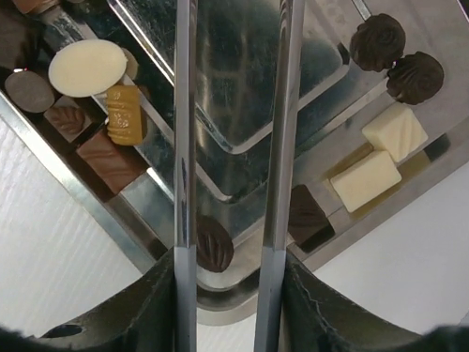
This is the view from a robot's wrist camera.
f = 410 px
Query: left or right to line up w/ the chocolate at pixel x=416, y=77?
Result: right
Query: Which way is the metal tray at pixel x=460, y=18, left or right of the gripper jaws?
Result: right
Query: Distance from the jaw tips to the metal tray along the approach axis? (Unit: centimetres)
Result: about 14.5 cm
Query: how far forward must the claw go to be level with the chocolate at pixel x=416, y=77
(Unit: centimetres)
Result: about 11.2 cm
